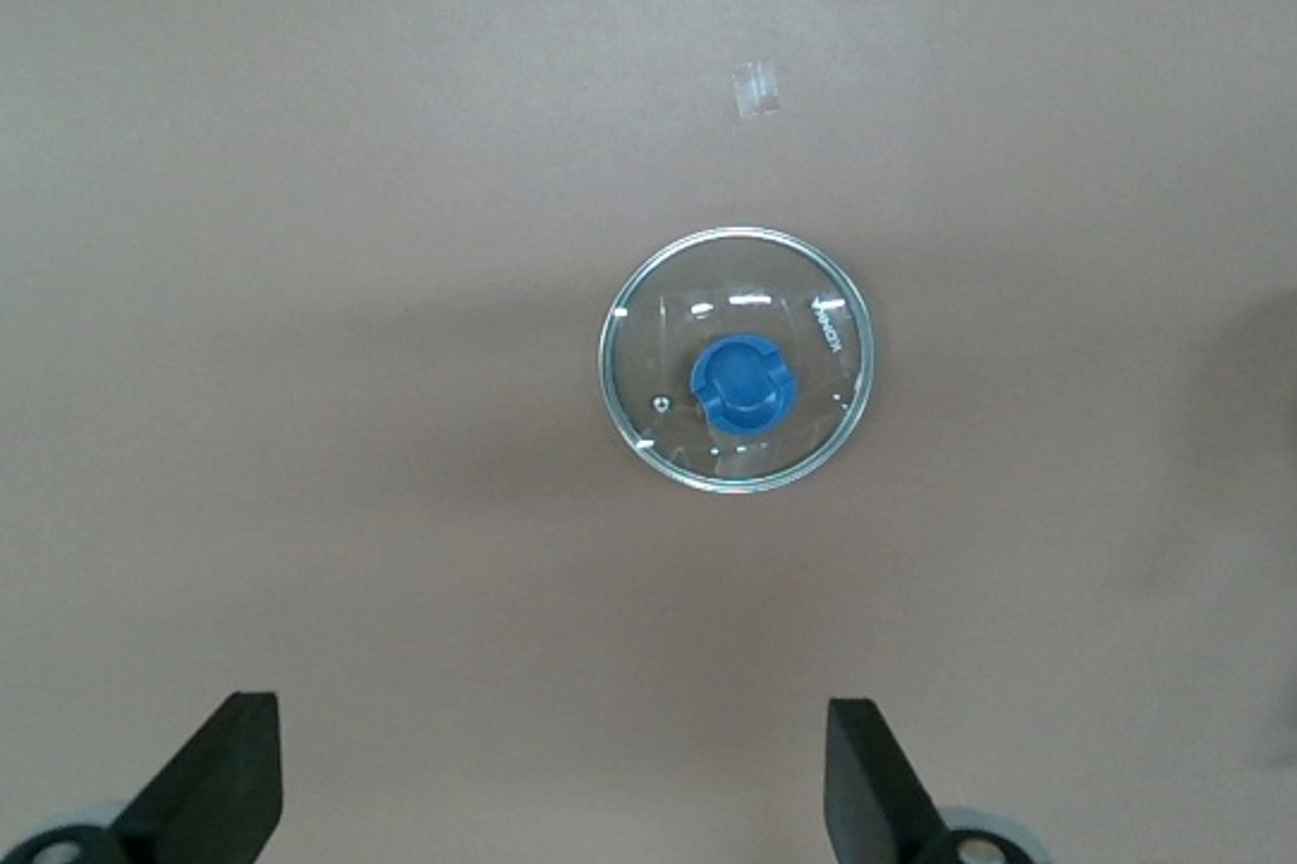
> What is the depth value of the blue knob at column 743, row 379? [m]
It's roughly 0.537 metres from the lens.
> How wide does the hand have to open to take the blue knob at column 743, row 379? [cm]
About 5.4 centimetres, judging by the image.
